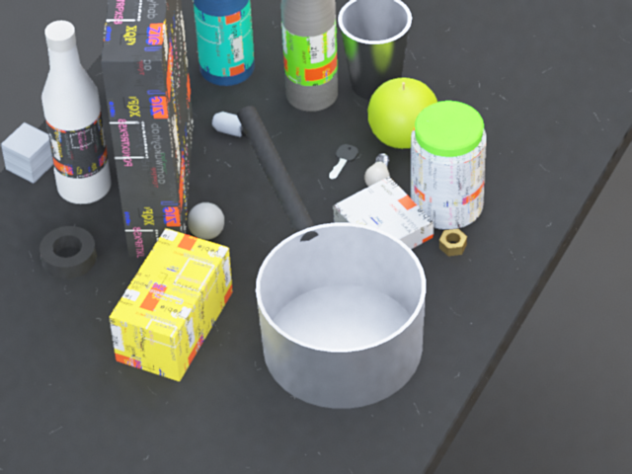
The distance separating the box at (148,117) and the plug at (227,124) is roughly 0.27 meters.
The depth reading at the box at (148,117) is 2.17 meters.
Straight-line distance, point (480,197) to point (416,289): 0.17 meters.
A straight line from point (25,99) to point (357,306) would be 1.24 meters long.
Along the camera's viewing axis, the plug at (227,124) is 2.43 meters out.
